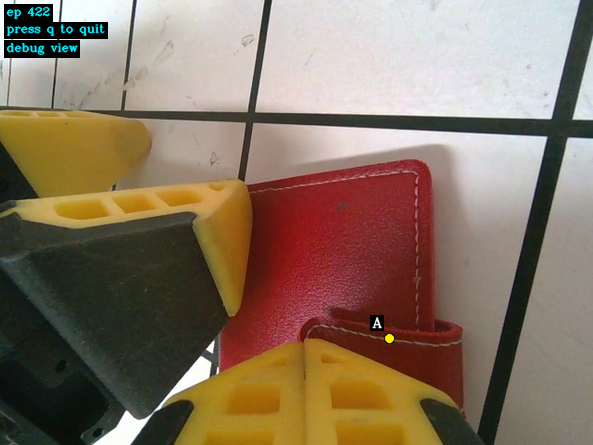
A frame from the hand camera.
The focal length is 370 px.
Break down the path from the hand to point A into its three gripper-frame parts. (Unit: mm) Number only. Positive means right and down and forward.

(21, -8, 0)

